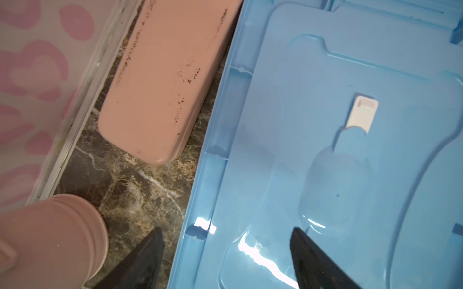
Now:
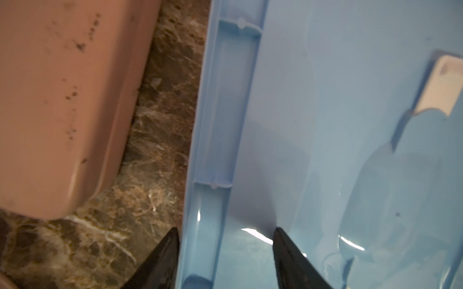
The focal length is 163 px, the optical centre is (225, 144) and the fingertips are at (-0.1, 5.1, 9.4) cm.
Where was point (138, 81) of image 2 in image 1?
[203, 99]
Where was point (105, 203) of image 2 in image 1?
[171, 170]
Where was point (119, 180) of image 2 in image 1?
[181, 156]
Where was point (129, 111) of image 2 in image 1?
[196, 115]
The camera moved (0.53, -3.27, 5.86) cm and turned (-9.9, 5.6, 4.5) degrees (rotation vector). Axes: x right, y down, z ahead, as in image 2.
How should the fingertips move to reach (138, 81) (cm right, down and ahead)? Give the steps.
In image 1: (203, 99)
Lens distortion: small
With the camera's turn undone = (203, 99) rotated by (9.9, -5.6, -4.5) degrees = (179, 68)
Parallax in x = 179 - 138 = 41 px
Pixels from centre = 179 - 225 = -46 px
Depth = (focal length · move right - pixels from centre · move ahead) / parallax = (163 · 0.53 - (-46) · 5.86) / 41 = (86.39 - (-269.56)) / 41 = 355.95 / 41 = 8.7 cm
Right of the camera ≈ -4.7 cm
Down from the camera ≈ -3.1 cm
From the fingertips = (right, down, depth) - fingertips = (-4.7, -3.1, 8.7) - (-0.1, 5.1, 9.4) = (-4.6, -8.2, -0.7) cm
If I closed now, would that point be between the fingertips? no
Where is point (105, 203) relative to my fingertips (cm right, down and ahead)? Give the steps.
In image 1: (171, 170)
Lens distortion: small
With the camera's turn undone = (171, 170) rotated by (9.9, -5.6, -4.5) degrees = (155, 147)
Parallax in y = 147 - 203 = -56 px
Pixels from centre = 147 - 144 = 3 px
Depth = (focal length · move down - pixels from centre · move ahead) / parallax = (163 · (-3.27) - 3 · 5.86) / (-56) = (-533.01 - 17.58) / (-56) = -550.59 / (-56) = 9.8 cm
Right of the camera ≈ -7.3 cm
Down from the camera ≈ 3.4 cm
From the fingertips = (right, down, depth) - fingertips = (-7.3, 3.4, 9.8) - (-0.1, 5.1, 9.4) = (-7.2, -1.7, 0.4) cm
If I closed now, would that point be between the fingertips? no
